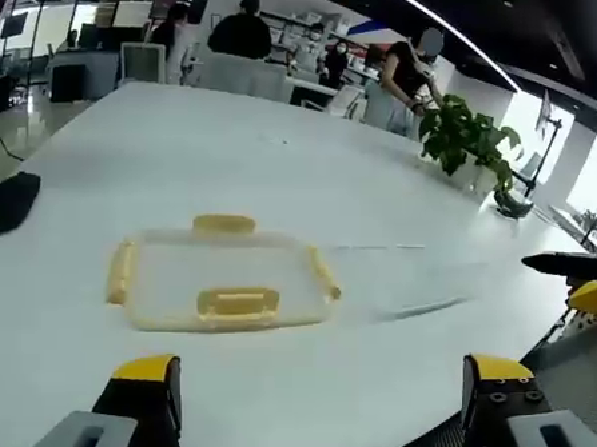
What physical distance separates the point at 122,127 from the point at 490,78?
6383 mm

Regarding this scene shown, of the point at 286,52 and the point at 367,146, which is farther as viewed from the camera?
the point at 286,52

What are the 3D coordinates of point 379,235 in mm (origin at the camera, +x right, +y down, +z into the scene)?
(111, 16, 379)

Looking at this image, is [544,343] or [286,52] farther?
[286,52]

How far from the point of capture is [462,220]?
55.5 cm

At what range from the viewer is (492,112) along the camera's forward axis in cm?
446.4

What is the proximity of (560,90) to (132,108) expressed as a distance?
589.5 centimetres

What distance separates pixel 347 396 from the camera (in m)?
0.169

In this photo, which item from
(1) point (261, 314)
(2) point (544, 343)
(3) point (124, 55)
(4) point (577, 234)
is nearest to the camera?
(1) point (261, 314)

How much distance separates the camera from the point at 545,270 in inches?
9.75

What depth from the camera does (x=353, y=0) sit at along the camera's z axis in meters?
3.857

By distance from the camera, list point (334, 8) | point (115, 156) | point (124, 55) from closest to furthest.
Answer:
point (115, 156) → point (124, 55) → point (334, 8)

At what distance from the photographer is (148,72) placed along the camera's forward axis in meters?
1.579

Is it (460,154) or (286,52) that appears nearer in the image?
(460,154)

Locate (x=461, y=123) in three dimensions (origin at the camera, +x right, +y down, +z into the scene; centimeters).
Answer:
(50.0, -32.0, 74.1)

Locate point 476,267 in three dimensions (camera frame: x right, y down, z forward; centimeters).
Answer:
(28.1, 7.1, 38.5)

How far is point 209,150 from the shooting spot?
1.557 ft

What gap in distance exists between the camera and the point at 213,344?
180 millimetres

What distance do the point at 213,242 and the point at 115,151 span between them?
0.276 meters

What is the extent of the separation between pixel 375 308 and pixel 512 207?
2.867 feet

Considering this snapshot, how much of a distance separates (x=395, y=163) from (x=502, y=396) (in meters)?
0.796

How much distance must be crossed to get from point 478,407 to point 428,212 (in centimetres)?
50.8

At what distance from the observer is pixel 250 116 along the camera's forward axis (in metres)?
0.762
